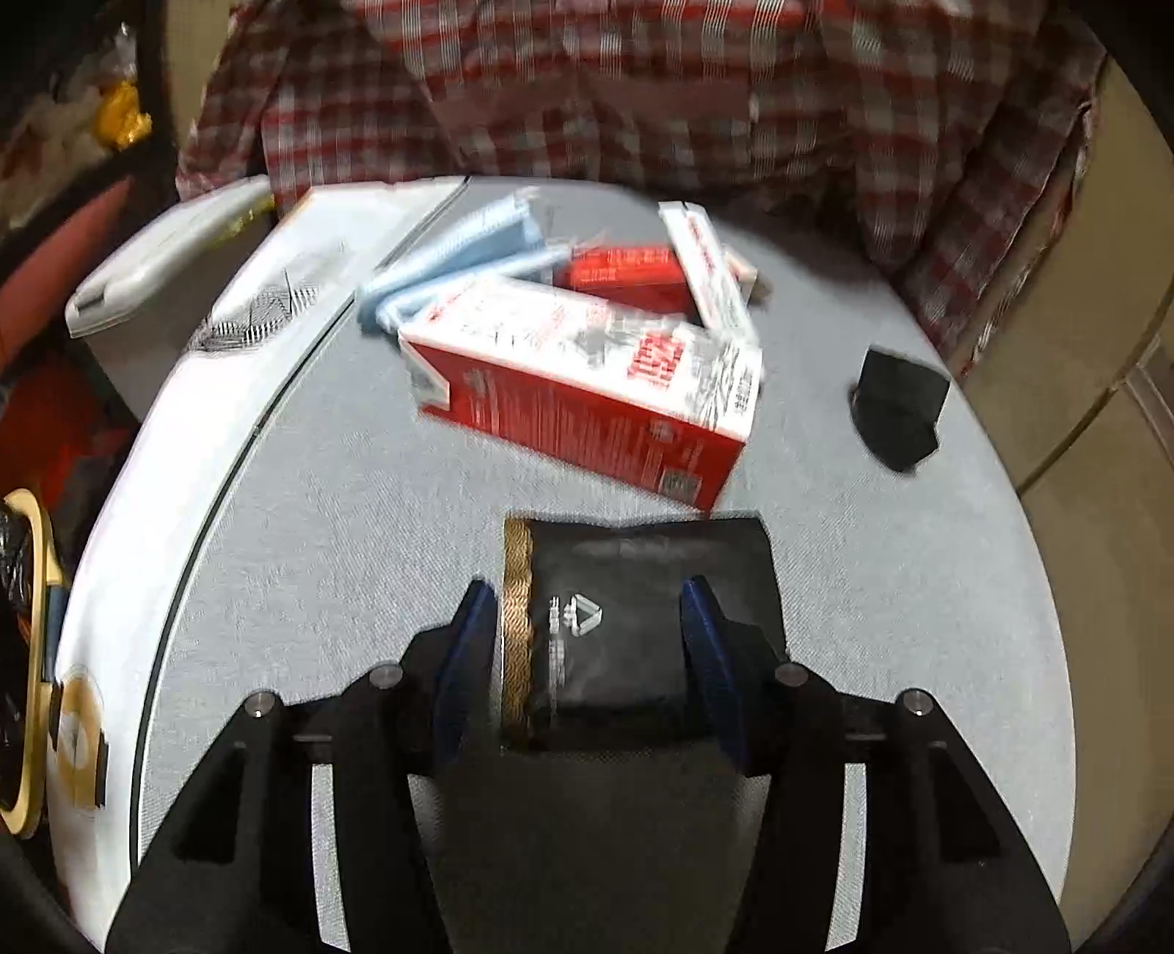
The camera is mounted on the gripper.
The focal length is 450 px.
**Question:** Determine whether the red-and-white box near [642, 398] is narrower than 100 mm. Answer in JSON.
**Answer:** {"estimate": true}

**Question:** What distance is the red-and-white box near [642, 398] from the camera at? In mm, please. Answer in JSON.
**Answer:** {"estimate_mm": 125}

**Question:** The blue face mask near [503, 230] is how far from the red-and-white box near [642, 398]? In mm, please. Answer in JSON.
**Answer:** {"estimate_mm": 112}

